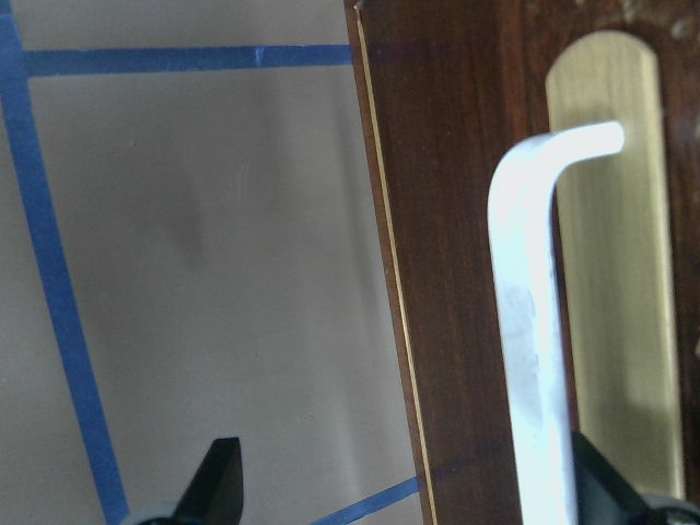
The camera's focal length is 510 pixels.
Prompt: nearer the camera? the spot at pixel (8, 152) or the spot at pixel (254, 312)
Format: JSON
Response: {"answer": "spot at pixel (8, 152)"}

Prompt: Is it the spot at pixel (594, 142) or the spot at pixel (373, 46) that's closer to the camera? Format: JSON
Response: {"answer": "spot at pixel (594, 142)"}

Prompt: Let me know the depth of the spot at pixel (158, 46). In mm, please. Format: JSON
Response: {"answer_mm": 218}

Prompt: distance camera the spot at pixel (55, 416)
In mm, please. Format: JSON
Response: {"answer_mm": 211}

